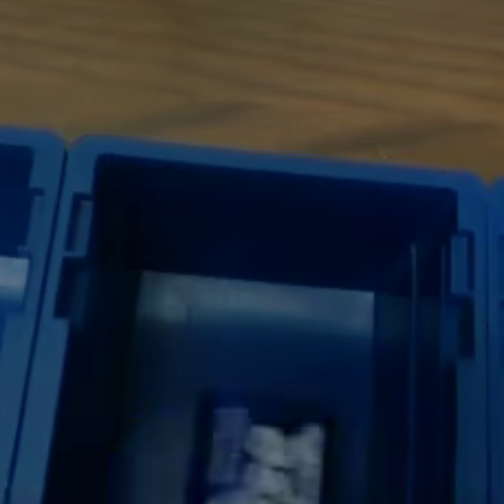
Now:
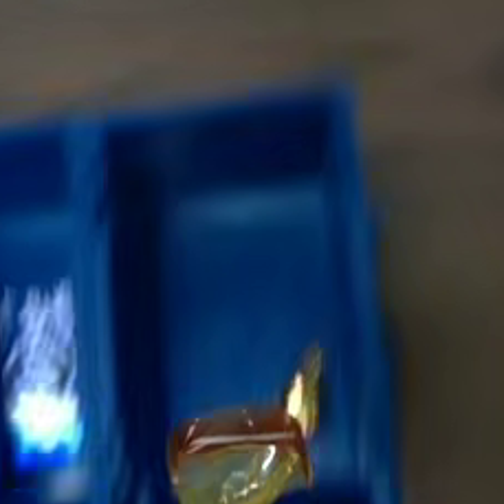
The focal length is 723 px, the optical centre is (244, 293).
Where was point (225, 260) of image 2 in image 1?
out of view
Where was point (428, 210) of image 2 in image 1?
out of view
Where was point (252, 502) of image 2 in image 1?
moved
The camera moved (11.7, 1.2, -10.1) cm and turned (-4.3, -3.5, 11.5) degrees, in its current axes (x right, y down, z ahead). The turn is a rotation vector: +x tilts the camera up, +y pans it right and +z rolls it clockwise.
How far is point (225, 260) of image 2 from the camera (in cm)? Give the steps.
Same point in image 1: out of view, so can't triangulate
Depth ~ 32.6 cm
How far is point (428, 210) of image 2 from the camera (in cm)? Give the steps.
Same point in image 1: out of view, so can't triangulate
Depth ~ 33.0 cm
